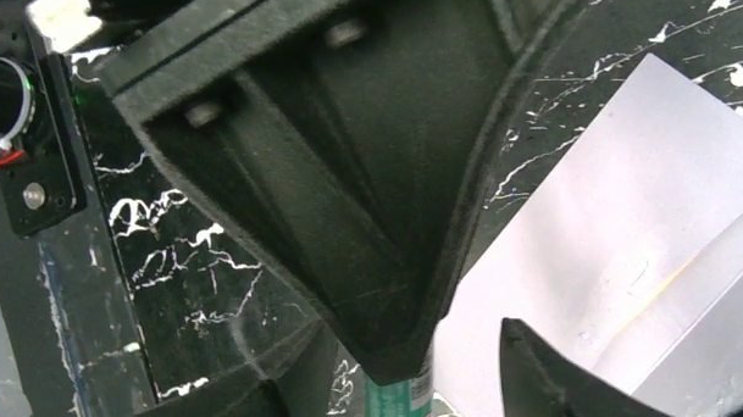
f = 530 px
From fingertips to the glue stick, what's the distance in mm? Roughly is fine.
24 mm.
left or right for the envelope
Right.
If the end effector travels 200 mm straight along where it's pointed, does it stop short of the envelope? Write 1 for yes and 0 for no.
0
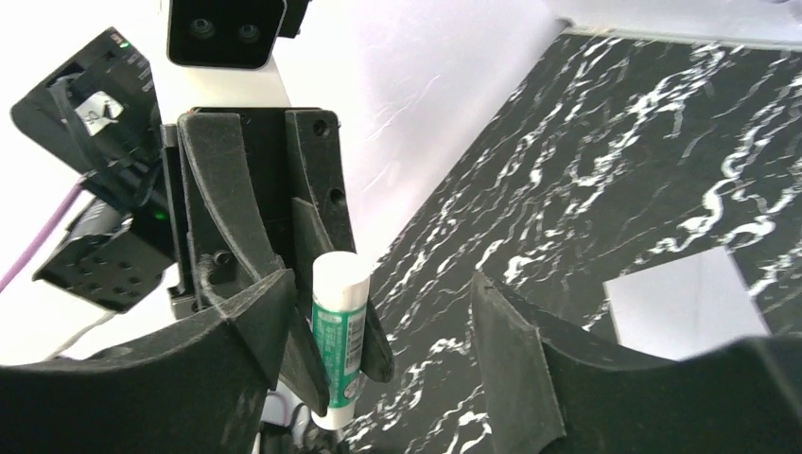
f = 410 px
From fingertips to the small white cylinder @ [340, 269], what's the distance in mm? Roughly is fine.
17 mm.
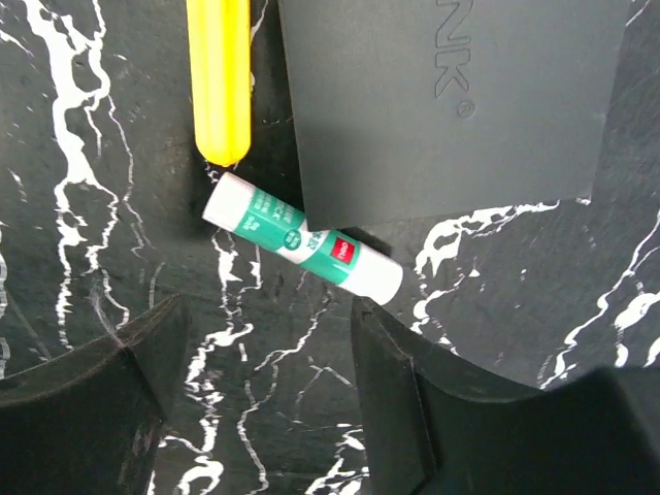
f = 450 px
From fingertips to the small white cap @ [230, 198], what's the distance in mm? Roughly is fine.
41 mm.
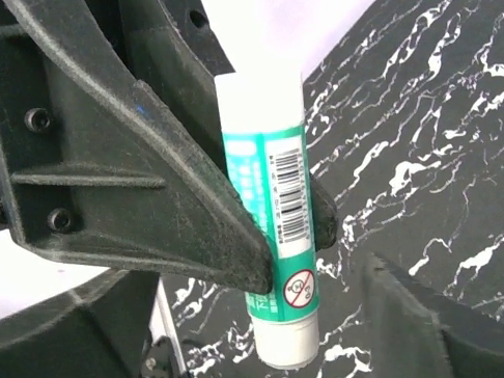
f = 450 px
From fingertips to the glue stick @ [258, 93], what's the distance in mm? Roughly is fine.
67 mm.
